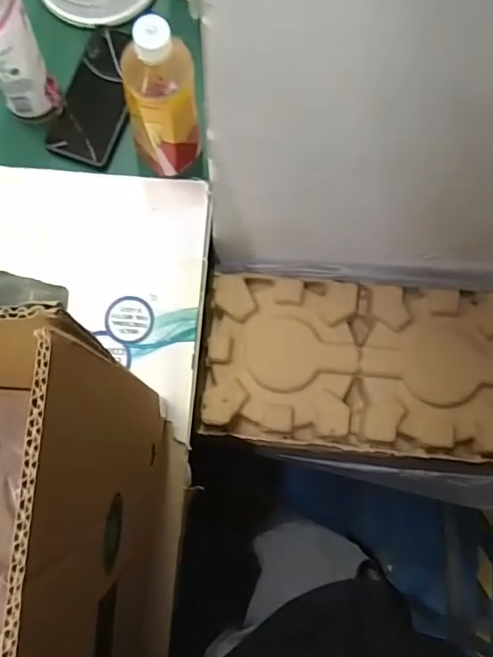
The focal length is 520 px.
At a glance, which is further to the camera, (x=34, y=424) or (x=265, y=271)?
(x=265, y=271)

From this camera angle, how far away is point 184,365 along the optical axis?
574 mm

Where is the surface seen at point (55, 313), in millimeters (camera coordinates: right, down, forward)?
(-76, -6, 203)

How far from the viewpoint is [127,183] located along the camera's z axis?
2.005 feet

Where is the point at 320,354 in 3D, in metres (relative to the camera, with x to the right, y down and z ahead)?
(0.083, 0.031, 0.607)

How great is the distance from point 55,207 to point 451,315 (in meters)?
0.476

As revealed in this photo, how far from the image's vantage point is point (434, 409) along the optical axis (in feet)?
1.945

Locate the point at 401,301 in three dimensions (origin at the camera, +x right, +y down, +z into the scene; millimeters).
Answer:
(178, -29, 627)

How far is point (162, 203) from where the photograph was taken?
0.611 meters

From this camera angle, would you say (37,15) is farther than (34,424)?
Yes

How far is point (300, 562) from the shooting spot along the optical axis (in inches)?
22.71

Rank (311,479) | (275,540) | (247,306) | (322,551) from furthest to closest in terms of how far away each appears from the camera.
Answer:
(311,479) → (275,540) → (247,306) → (322,551)

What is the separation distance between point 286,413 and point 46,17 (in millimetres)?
577

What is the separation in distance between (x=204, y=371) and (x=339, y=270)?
0.200m

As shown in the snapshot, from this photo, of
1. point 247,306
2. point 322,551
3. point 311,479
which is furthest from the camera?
point 311,479

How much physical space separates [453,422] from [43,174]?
55.3cm

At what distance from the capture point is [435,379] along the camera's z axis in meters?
0.599

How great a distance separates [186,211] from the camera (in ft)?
1.996

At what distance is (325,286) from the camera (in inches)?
25.15

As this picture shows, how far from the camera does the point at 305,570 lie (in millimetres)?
552

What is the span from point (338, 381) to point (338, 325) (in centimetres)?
6.7

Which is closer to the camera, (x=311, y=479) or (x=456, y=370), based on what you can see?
(x=456, y=370)

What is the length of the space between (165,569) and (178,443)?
132 millimetres
